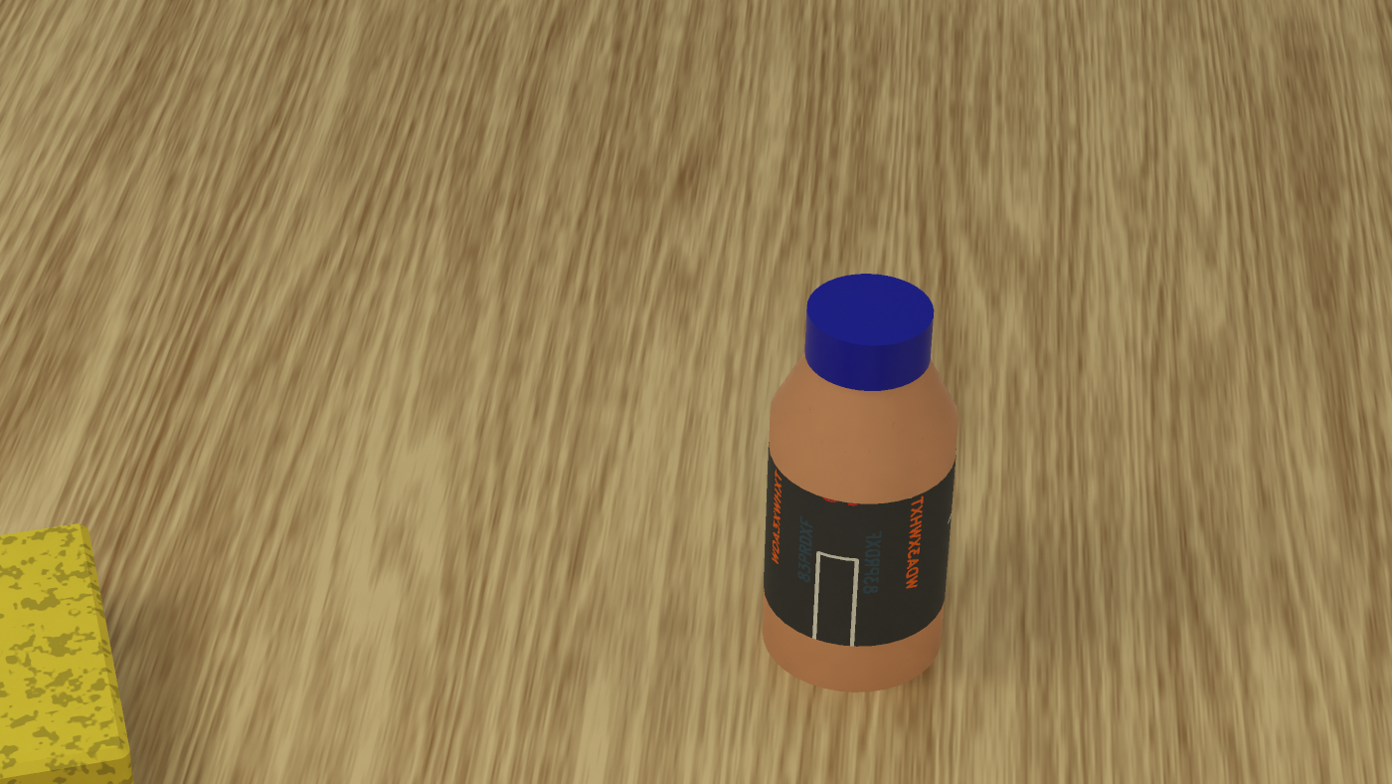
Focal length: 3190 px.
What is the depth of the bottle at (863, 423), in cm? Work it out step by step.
True size ≈ 10.7 cm
Opposite edges: (851, 692), (870, 273)
Size in pixels = sqrt((870 - 851)^2 + (692 - 273)^2) = 419 px
Depth = focal length * true size / size in pixels = 3190 * 10.7 / 419 = 81.5 cm
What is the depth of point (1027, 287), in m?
0.94
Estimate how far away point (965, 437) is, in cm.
87.8
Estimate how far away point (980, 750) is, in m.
0.78
